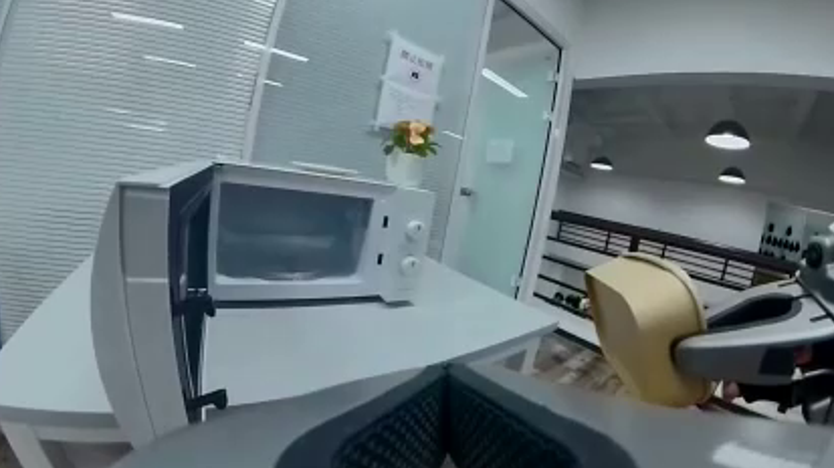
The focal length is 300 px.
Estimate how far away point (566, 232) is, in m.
3.407
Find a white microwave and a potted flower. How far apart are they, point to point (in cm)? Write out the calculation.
White microwave: pixel (289, 232), depth ≈ 54.6 cm
Potted flower: pixel (406, 144), depth ≈ 60.7 cm
Difference in the image plane ≈ 28.4 cm
Depth difference = 60.7 - 54.6 = 6.1 cm
Straight-line distance = √(difference in the image plane² + depth difference²) = √(28.4² + 6.1²) = 29.0 cm
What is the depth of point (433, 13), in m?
1.447
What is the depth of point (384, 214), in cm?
60.7
